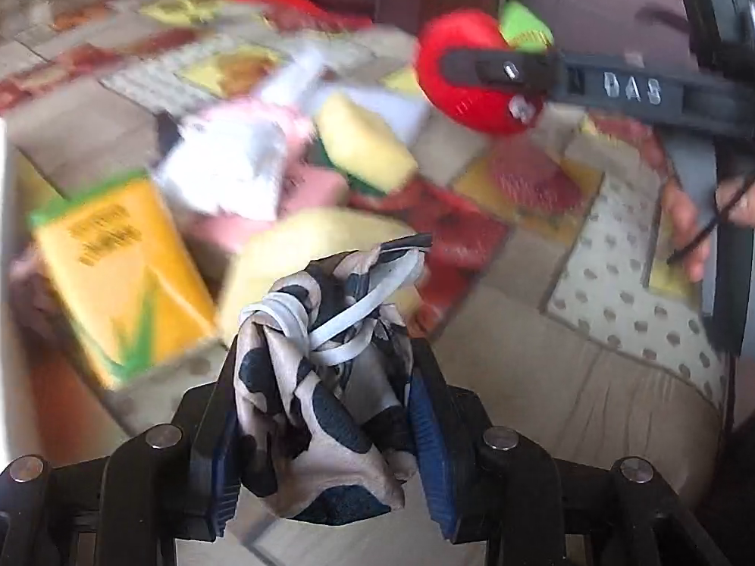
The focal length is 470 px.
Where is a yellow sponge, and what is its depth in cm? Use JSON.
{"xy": [361, 146], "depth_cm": 24.5}
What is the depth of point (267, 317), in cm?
9.1
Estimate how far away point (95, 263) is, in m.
0.155
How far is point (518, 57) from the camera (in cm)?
17.0
